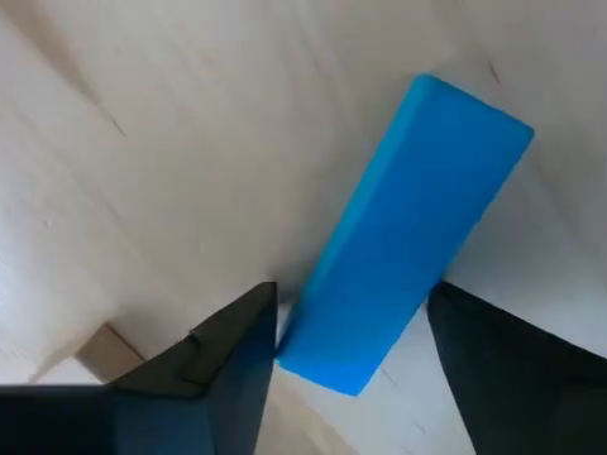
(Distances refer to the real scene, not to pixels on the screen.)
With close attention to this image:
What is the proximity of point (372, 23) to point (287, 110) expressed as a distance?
0.03 m

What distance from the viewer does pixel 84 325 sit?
0.12m

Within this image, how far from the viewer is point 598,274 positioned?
10.0 centimetres

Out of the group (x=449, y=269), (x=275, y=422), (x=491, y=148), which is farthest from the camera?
(x=275, y=422)

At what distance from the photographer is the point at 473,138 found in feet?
0.27

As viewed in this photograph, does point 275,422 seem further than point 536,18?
Yes

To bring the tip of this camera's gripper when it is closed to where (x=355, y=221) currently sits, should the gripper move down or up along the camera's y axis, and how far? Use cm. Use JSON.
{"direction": "up", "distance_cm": 2.1}

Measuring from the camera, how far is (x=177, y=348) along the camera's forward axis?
0.07m

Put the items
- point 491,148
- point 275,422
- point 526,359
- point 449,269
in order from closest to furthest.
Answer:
point 526,359 → point 491,148 → point 449,269 → point 275,422

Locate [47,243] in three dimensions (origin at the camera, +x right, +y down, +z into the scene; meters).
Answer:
(-0.068, 0.004, 0.111)

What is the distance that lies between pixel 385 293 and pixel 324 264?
1.6cm

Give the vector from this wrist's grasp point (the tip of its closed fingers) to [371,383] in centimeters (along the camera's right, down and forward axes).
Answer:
(0.4, 2.5, 0.9)

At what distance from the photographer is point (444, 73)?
0.09m

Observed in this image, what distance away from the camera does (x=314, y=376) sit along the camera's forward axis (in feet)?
0.35

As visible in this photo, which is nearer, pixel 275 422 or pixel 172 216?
pixel 172 216

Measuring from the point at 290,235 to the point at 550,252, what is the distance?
65mm

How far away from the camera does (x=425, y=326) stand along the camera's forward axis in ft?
0.36

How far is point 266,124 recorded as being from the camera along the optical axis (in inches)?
3.74

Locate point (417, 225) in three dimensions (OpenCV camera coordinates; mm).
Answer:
(25, 0, 90)

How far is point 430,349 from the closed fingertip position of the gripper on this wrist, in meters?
0.03

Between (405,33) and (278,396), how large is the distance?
0.336 ft

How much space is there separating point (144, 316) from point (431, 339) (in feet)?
0.26

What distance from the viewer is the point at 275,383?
4.74 inches

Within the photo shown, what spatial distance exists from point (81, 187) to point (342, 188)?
6.5 centimetres

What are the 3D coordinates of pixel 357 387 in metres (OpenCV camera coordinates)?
(0.014, 0.042, 0.106)

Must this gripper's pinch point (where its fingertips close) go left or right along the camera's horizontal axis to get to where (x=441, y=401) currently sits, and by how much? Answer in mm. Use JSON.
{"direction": "right", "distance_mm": 25}
